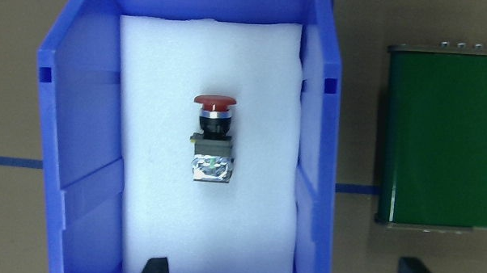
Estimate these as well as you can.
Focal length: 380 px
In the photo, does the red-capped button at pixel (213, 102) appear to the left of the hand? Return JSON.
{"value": true}
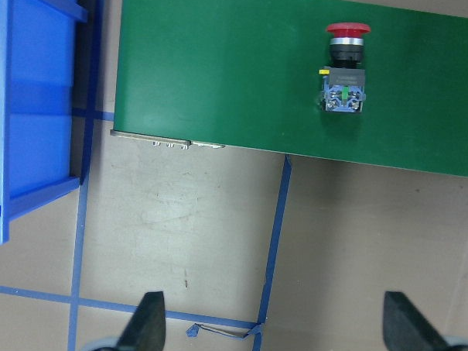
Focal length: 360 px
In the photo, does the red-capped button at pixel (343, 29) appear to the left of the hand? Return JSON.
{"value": false}
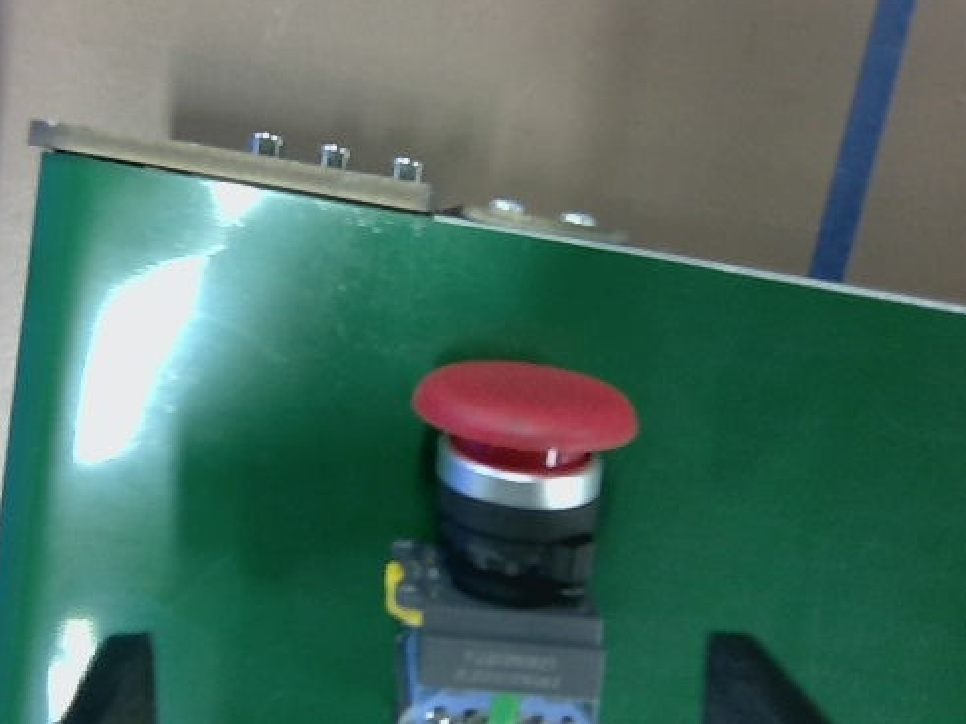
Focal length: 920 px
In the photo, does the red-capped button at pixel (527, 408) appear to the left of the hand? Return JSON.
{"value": false}
